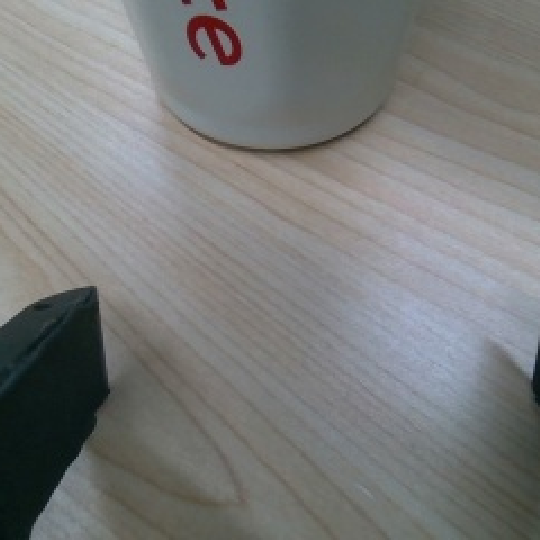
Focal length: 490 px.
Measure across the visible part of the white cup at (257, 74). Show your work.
Real size ~ 5.8 cm
Opposite edges: (151, 74), (394, 74)
Size in pixels = 394 - 151 = 243 px
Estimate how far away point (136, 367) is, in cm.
9.8
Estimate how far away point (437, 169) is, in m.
0.12
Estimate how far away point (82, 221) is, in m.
0.11
